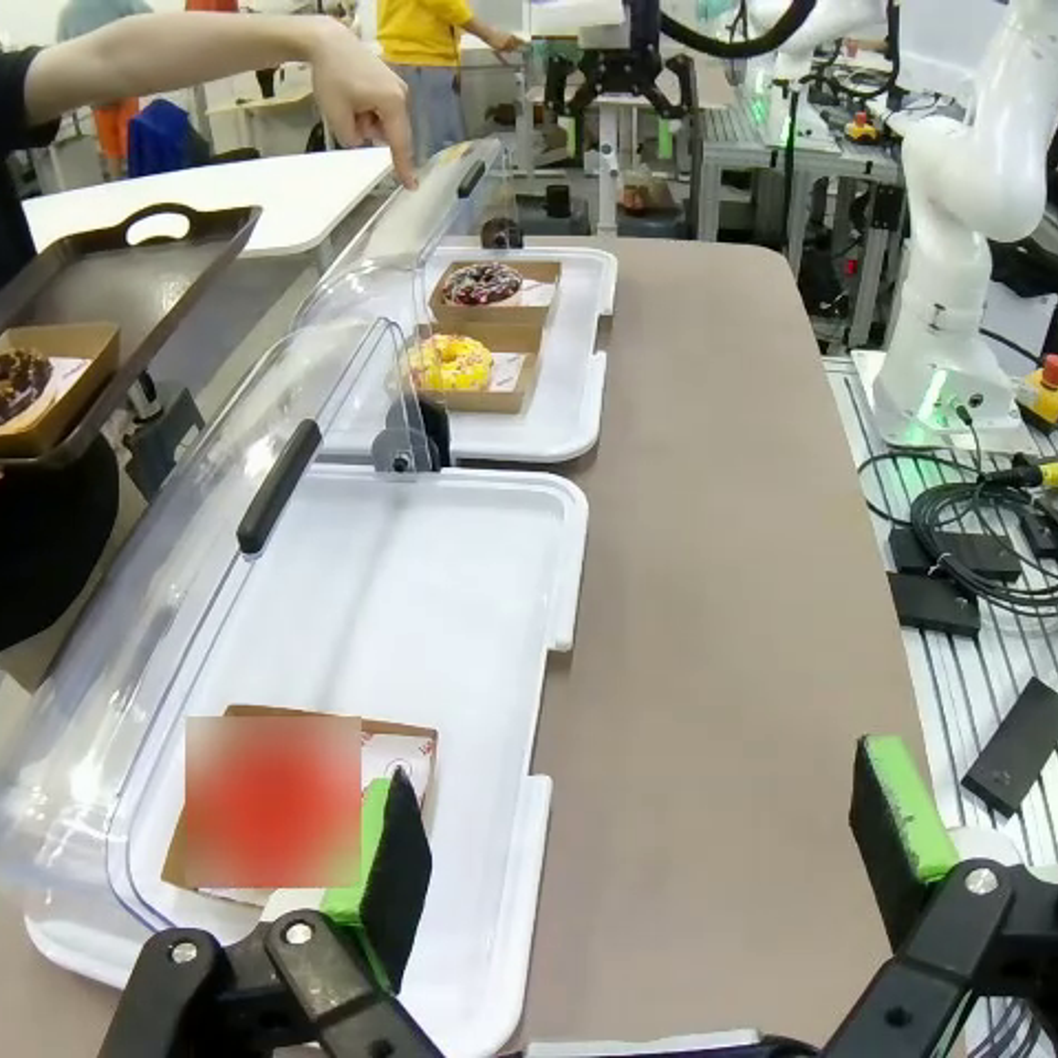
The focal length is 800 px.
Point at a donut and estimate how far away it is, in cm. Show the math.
Pixel: (474, 285)
Opposite edges: (446, 284), (521, 284)
Span in the image = 521 - 446 = 75 px
True span ≈ 8.8 cm
Depth = focal length * true span / span in the image = 800 * 8.8 / 75 = 93.9 cm
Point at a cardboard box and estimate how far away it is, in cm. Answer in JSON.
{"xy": [89, 342], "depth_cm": 50.1}
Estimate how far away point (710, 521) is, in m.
0.653
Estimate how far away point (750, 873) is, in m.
0.433
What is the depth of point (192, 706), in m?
0.508
